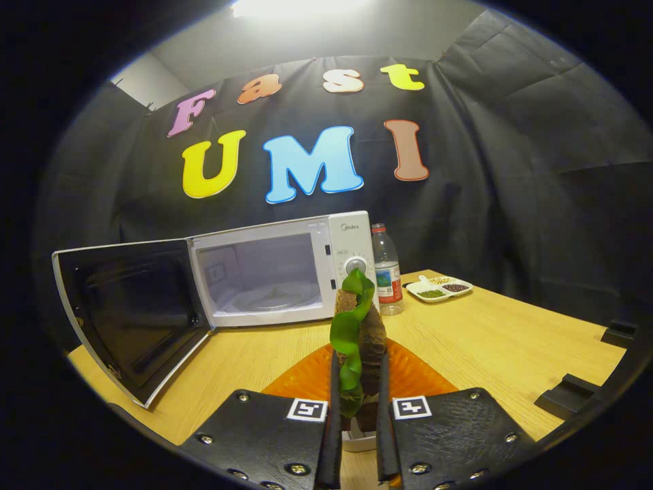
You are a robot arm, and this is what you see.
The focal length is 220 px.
From where this photo was taken, how far away is the orange mat at (313,378)? Report lengths in centimeters. Just the number.
Answer:
8.4
Which sits further from the lens, the spot at (349,96) or the small divided dish at (439,288)?
Answer:
spot at (349,96)
I need to know if the spot at (407,204) is closer than 40 centimeters to the camera.
Answer:
no
Would you say the spot at (526,376) or the spot at (201,250) is farther from the camera?
Answer:
spot at (201,250)
Report the depth value at the spot at (244,169). Report lengths in centimeters. Just the number.
Answer:
77.7
what depth is the spot at (296,300) at
Report lengths in centimeters. Just the number.
Answer:
50.7
